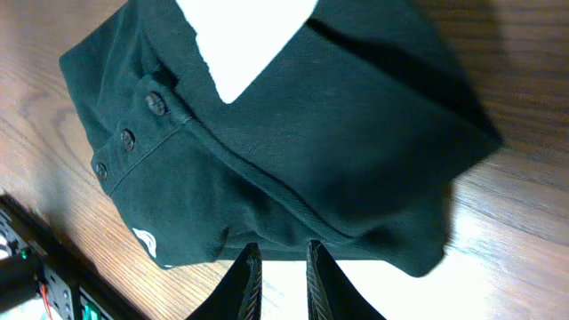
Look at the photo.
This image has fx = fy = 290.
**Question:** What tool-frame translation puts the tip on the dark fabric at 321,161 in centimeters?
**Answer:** Go 1.7 cm right, 1.9 cm up and 4.0 cm forward.

